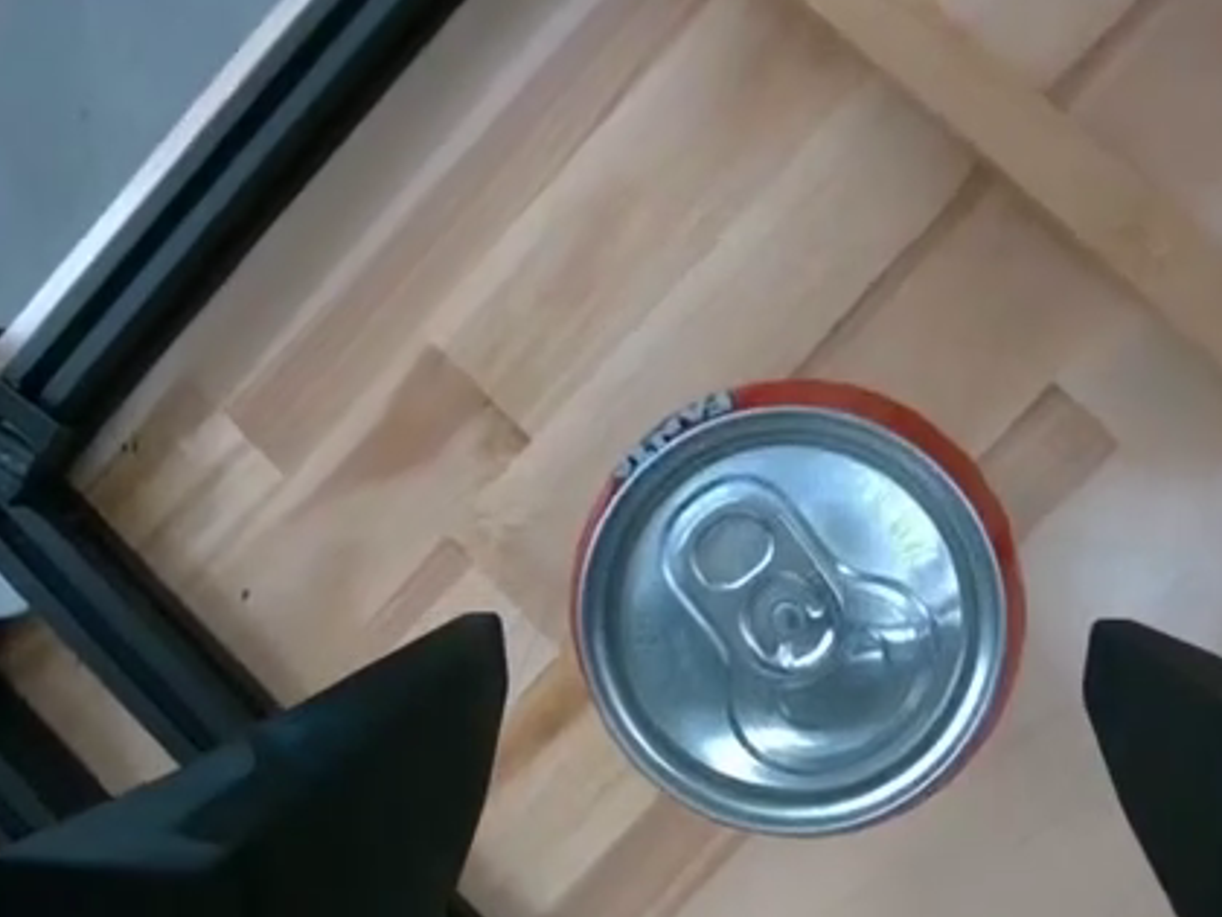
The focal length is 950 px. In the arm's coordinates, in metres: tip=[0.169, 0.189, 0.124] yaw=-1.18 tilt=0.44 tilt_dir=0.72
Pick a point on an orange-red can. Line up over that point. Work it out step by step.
Orange-red can: at (789, 615)
Spot straight below the gripper: (804, 649)
Gap right in the image ≈ -0.003 m
Gap up in the image ≈ 0.004 m
Image right, in the arm's axes = (cos(yaw), sin(yaw)) = (cos(-1.18), sin(-1.18)) = (0.381, -0.925)
Image up, in the arm's axes = (-sin(yaw), cos(yaw)) = (0.925, 0.381)
Move = gap right * image right + gap up * image up = -0.003 * (0.381, -0.925) + 0.004 * (0.925, 0.381) = (0.003, 0.004) m
New position = tip + move = (0.169, 0.189) + (0.003, 0.004) = (0.172, 0.193) m
Length of the move = sqrt(0.003^2 + 0.004^2) = 0.005 m
Lined up already (within 0.02 m)? 0.005 < 0.02, so yes
